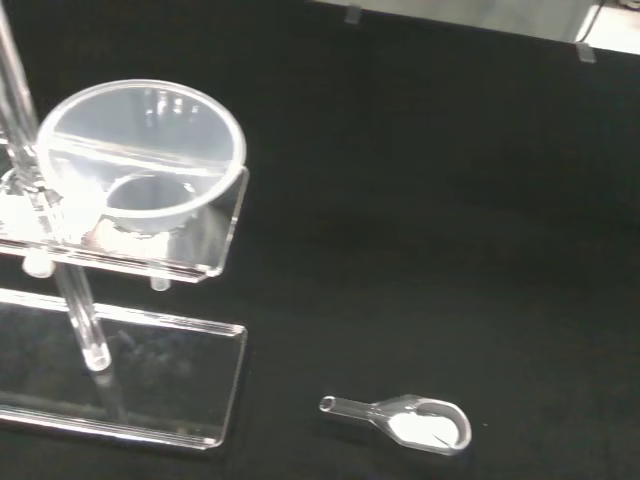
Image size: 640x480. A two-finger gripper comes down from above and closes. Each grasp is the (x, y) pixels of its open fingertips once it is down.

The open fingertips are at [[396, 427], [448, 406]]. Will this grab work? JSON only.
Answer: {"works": false, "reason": "slips"}

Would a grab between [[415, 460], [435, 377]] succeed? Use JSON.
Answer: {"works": true}

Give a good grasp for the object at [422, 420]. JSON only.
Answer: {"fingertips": [[415, 444], [430, 391]]}

